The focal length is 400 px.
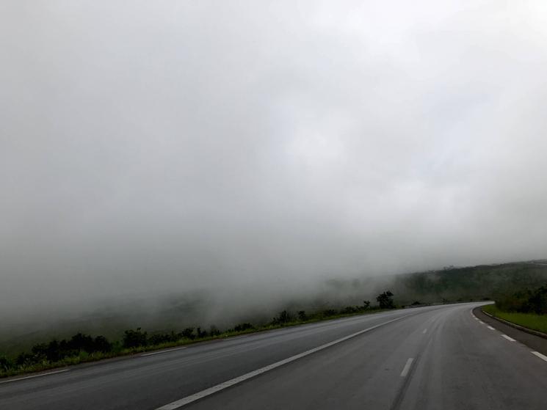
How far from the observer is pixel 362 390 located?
25.8ft

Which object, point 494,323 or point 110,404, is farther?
point 494,323

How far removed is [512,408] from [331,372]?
4.37 metres

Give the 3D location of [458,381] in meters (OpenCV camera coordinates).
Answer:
(3.99, 3.81, 8.70)

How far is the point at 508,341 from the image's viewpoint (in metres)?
15.9

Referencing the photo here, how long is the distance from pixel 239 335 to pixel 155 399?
72.5 feet

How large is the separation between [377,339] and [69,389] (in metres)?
13.6

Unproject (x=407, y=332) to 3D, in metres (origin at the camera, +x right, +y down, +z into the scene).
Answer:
(7.30, 6.94, 21.92)

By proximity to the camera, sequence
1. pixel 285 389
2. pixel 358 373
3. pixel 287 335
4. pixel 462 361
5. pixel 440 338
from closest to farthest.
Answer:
pixel 285 389 < pixel 358 373 < pixel 462 361 < pixel 440 338 < pixel 287 335

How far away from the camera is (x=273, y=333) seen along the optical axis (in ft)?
91.0

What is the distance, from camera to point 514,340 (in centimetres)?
1612

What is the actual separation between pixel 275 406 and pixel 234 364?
577cm

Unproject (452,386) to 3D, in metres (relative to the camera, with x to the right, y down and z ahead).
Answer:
(3.63, 3.69, 8.18)

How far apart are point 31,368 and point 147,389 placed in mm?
8002

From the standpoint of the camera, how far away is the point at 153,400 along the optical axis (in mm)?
7371

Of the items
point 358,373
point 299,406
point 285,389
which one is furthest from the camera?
point 358,373

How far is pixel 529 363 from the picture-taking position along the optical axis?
34.6 feet

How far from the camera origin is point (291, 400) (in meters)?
7.16

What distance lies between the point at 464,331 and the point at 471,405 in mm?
17052

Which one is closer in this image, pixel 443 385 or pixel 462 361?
pixel 443 385

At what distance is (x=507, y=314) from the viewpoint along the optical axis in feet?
108

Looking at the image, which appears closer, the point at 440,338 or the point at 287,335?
the point at 440,338

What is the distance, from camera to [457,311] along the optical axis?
4962cm
